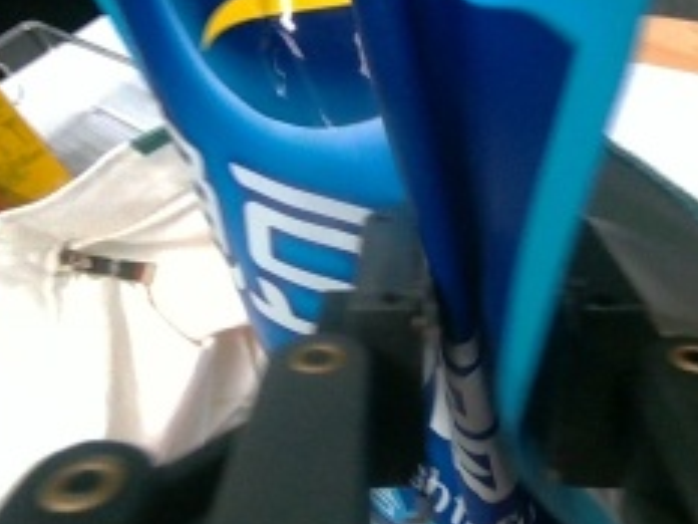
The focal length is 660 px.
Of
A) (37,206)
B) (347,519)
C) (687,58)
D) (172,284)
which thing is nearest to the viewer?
(347,519)

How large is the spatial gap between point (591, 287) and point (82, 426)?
18.9 centimetres

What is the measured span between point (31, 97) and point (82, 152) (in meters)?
0.133

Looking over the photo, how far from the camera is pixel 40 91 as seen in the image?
572mm

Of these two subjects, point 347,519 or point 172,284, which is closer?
point 347,519

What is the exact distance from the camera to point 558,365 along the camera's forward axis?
0.078 m

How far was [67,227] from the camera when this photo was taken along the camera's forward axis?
251 millimetres

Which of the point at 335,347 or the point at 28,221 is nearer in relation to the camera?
the point at 335,347

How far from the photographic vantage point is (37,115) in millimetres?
544

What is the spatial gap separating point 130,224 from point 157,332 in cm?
4.2

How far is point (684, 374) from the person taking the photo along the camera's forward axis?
2.58 inches

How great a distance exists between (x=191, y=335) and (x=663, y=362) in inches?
8.14

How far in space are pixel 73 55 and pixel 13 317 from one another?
0.430 m

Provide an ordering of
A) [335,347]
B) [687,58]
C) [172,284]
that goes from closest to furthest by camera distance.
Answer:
[335,347]
[172,284]
[687,58]

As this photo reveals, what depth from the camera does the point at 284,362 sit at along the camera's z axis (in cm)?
7.1

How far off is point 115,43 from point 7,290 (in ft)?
1.340

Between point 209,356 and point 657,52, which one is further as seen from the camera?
point 657,52

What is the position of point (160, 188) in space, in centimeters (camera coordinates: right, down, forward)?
(-6.7, -2.7, 24.2)

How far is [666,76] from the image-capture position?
1.132ft

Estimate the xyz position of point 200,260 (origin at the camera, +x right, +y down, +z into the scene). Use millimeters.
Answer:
(-59, -1, 269)

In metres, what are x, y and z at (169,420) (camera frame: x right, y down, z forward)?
(-0.061, 0.054, 0.233)

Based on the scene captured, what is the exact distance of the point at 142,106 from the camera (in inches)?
19.62

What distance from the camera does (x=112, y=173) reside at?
9.13 inches
